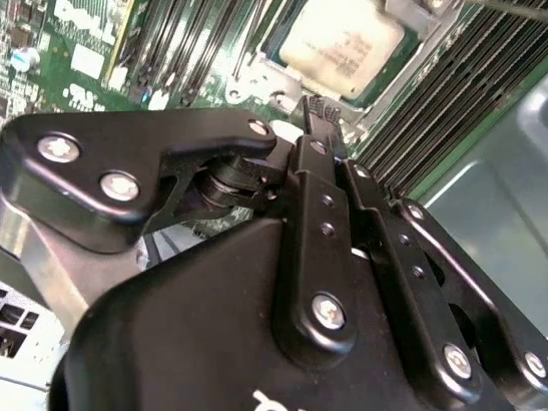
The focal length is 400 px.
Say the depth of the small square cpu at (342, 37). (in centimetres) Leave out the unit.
16.6
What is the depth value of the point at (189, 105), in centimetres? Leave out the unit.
18.8
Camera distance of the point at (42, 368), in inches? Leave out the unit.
8.7
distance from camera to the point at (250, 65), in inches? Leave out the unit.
7.0
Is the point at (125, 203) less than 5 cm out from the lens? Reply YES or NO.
NO.
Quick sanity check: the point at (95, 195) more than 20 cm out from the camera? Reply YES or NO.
NO.
